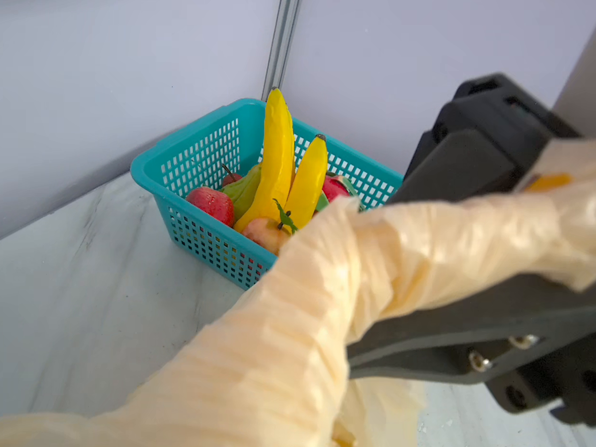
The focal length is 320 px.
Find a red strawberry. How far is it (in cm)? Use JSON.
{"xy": [210, 200], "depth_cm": 36.7}
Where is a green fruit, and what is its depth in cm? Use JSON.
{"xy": [242, 189], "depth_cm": 41.7}
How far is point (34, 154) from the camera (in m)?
0.378
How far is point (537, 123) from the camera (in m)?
0.098
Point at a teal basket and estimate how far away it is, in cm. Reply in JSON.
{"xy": [223, 140], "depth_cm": 46.3}
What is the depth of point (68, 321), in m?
0.330
